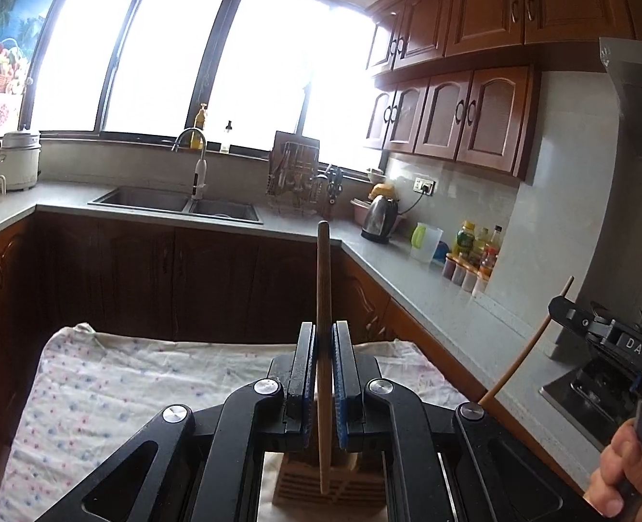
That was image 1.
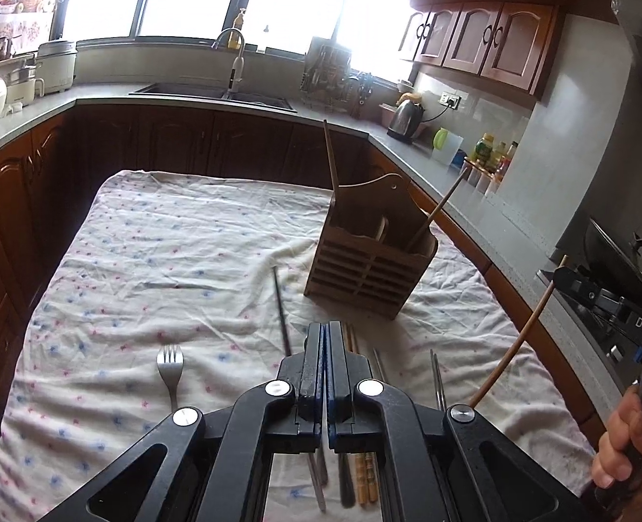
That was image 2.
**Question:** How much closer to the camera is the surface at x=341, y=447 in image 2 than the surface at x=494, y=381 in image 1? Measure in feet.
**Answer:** 1.5 ft.

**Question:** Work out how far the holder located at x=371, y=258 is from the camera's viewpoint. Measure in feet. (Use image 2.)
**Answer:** 1.2 ft.

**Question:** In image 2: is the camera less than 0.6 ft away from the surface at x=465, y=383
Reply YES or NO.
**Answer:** NO.

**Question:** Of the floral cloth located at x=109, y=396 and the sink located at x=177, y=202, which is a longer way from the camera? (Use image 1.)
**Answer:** The sink.

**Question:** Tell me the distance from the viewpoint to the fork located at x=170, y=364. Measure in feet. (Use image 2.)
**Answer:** 0.9 ft.

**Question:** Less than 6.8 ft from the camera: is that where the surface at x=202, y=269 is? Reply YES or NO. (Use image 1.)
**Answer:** YES.

